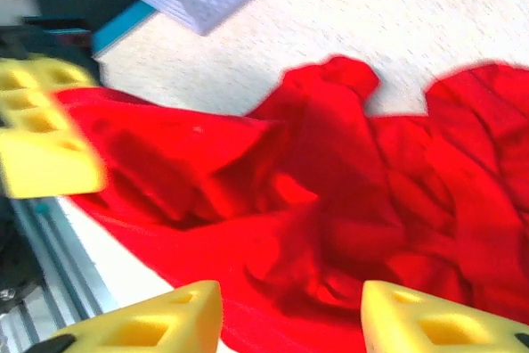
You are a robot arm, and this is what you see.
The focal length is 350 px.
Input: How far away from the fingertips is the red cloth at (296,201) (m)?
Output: 0.12 m.
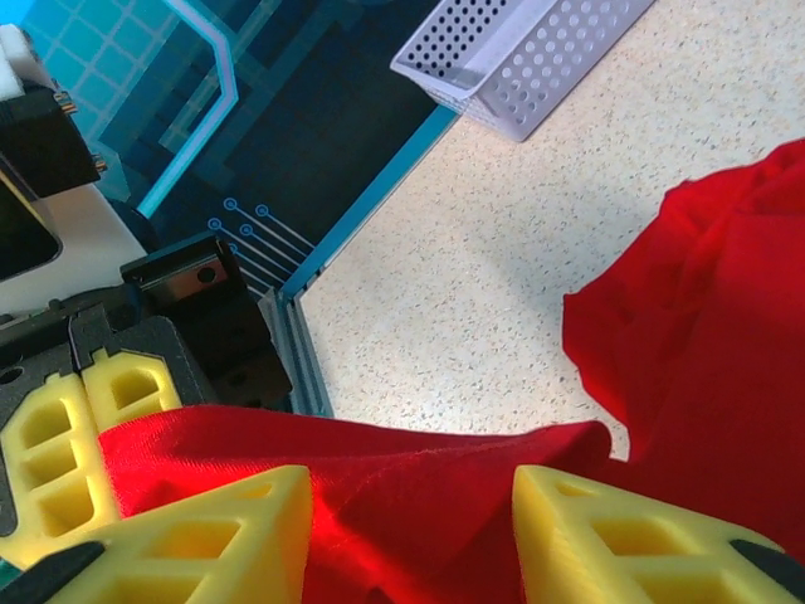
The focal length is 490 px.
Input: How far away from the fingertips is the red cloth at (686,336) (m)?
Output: 0.21 m.
